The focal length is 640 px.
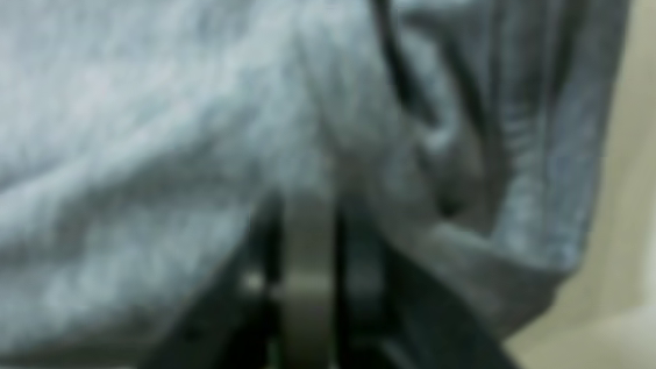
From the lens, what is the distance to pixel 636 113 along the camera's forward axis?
12.6cm

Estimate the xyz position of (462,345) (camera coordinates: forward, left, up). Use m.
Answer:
(0.078, -0.017, -0.020)

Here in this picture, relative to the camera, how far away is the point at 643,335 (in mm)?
123

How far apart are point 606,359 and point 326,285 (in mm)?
69

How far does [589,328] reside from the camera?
0.126 meters

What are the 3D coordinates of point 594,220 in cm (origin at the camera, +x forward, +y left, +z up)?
(12.5, -5.2, -0.7)

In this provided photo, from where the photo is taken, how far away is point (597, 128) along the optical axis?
4.80 inches

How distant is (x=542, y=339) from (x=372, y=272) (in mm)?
56

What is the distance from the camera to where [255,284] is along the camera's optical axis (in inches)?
3.63

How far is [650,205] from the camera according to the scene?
4.89 inches

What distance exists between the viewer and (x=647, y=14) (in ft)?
0.415

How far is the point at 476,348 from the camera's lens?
0.255 ft

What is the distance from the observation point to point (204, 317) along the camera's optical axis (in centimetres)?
8.6

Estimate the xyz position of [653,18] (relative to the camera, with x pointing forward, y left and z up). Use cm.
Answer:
(12.6, -6.1, 3.1)
